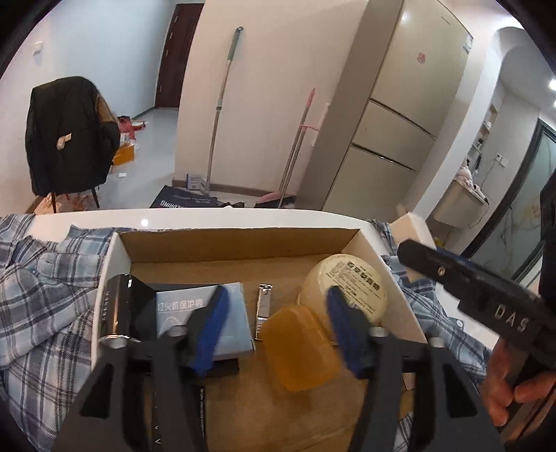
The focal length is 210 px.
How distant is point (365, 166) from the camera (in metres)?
1.013

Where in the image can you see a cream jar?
[348,288]

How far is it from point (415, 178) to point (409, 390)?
1296mm

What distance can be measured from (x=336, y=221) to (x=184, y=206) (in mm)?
1229

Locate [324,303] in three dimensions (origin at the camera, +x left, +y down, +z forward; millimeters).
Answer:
(-32, 48, 142)

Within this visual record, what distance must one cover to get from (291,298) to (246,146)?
4.408 feet

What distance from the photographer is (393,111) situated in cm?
80.2

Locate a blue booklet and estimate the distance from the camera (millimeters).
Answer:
[239,324], 117 millimeters

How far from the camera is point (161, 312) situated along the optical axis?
0.115 metres

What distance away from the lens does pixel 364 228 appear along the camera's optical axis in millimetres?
336

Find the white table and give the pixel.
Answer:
(86, 217)

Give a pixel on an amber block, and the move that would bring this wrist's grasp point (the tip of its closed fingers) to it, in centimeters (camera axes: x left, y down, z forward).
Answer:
(299, 351), offset (-1.3, 3.5, -1.7)

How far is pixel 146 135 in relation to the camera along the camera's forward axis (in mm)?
2079

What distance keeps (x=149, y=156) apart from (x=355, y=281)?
221.1cm

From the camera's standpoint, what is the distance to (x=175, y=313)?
0.382 ft

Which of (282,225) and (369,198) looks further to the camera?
(369,198)

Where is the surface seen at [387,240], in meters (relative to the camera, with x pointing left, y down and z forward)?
(-0.178, 0.009, 0.313)

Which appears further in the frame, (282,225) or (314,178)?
(314,178)

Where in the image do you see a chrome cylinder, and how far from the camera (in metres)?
[114,309], 0.089 metres

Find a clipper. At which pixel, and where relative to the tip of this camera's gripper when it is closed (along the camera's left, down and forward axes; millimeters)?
(262,309), offset (13, 27, 38)

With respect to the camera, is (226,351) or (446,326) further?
(446,326)

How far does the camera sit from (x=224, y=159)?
137.6cm

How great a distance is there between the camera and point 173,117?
110.11 inches
